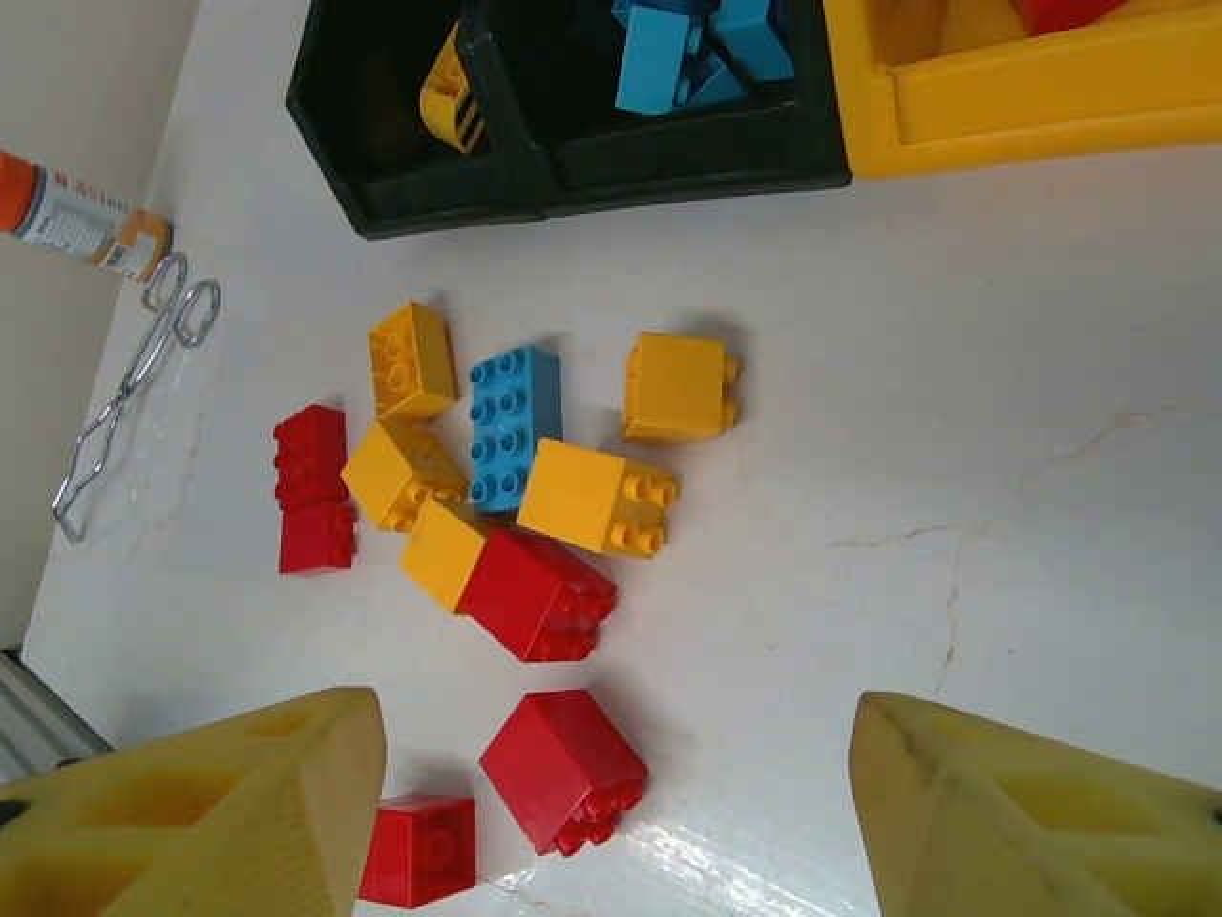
Pulled directly away from the camera, would the yellow lego at (449, 86) lead the way ahead of the red lego at (564, 765)?
[1] no
[2] yes
[2]
Ranking the objects by how close they appear to the image's bottom edge, closest first, does the yellow lego at (449, 86) rank above the red lego at (564, 765)?
[1] no
[2] yes
[1]
If the yellow lego at (449, 86) gets picked up only if it is not farther from the camera than the red lego at (564, 765), does the yellow lego at (449, 86) get picked up?
[1] yes
[2] no
[2]
Suppose the picture is drawn on a screen starting at its top row. Which shows up first, the yellow lego at (449, 86) or the red lego at (564, 765)?
[1] the red lego
[2] the yellow lego
[2]
